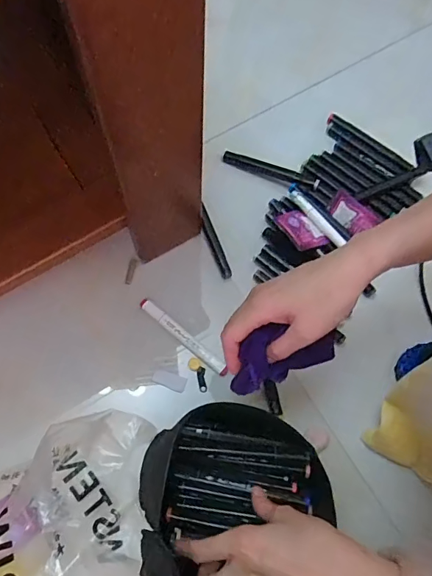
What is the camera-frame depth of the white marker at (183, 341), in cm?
58.9
